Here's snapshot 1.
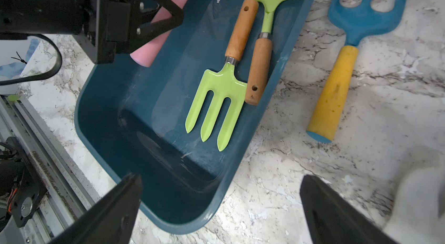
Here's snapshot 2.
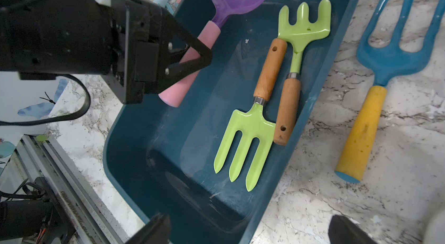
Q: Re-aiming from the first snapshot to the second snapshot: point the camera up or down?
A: Up.
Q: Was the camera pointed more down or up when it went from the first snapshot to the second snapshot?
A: Up.
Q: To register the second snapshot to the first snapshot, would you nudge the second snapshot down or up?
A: Up.
